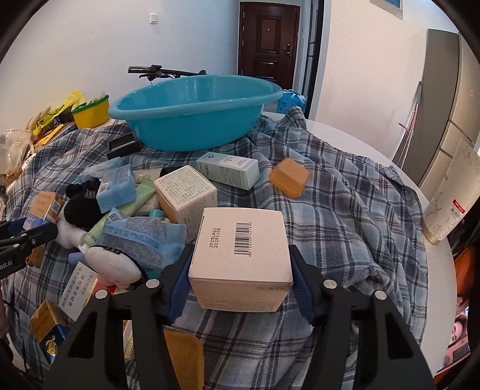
Between the white box and the orange block, the greater distance from the camera belongs to the orange block.
The real width of the orange block is roughly 42 millimeters.
